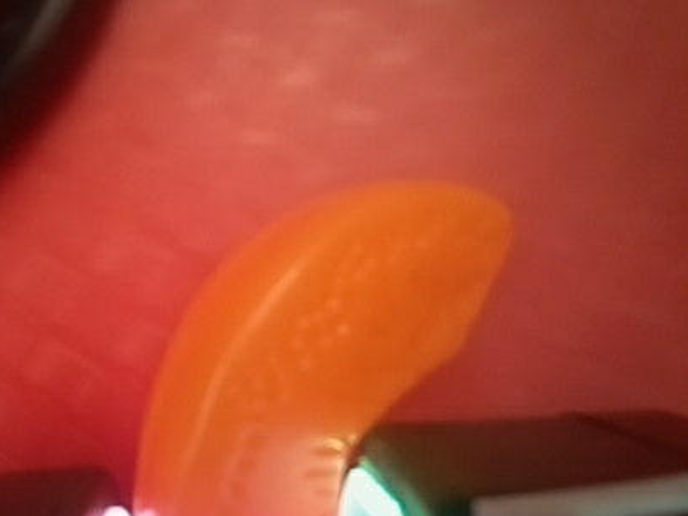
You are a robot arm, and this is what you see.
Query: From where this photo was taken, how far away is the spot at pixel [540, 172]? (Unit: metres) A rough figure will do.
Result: Approx. 0.07 metres.
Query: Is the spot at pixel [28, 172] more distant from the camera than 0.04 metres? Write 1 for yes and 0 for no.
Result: 1
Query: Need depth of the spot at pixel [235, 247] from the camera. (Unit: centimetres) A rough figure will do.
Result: Approx. 7 centimetres.
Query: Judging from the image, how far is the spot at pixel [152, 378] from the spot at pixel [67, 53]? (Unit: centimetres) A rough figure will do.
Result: Approx. 4 centimetres.
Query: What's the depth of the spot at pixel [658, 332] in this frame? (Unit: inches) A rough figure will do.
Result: Approx. 3 inches.
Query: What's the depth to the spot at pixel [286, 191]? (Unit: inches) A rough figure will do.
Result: Approx. 3 inches.
